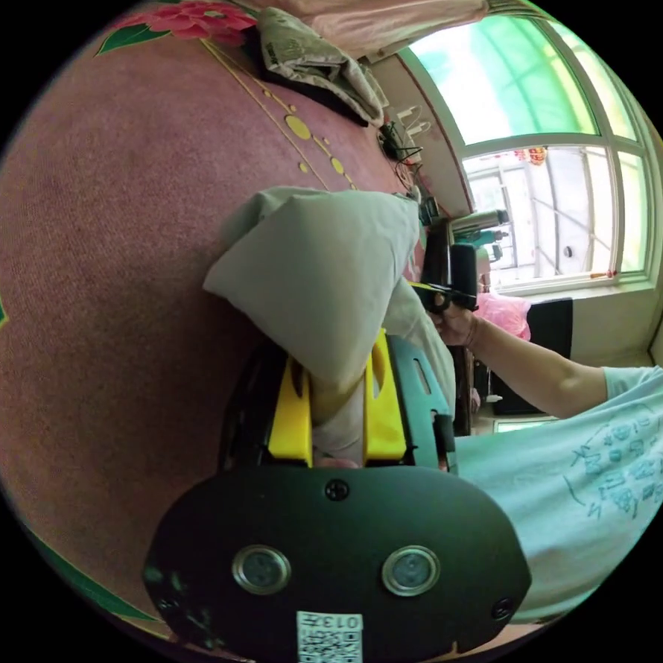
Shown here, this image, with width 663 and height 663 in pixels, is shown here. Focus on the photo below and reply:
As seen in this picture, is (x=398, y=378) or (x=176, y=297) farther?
(x=176, y=297)

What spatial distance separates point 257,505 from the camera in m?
0.04

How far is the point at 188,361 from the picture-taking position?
132mm

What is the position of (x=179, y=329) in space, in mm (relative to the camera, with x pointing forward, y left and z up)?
(130, 111, 1)

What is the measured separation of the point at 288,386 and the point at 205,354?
0.322ft

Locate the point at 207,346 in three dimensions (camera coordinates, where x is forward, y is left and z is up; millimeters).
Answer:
(146, 96, -12)

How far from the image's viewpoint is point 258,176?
0.19m

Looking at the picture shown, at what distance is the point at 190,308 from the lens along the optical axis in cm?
13.8

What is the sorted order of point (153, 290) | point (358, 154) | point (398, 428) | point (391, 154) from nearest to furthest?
point (398, 428)
point (153, 290)
point (358, 154)
point (391, 154)

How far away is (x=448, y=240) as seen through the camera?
788mm

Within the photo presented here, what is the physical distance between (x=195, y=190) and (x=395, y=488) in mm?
237

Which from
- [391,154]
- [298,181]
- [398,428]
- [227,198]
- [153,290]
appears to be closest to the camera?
[398,428]

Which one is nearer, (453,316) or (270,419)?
(270,419)

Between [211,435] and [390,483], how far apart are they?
0.15 metres

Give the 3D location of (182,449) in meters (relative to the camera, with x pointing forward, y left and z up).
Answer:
(0.116, 0.110, -0.086)

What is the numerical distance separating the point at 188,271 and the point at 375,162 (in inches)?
22.46

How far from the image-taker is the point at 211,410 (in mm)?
140

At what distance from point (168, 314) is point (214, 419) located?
8.6cm

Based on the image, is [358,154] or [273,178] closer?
[273,178]

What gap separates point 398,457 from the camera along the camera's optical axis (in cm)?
6.1

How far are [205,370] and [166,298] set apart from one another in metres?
0.06

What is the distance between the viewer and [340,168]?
1.053ft

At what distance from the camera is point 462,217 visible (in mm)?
930
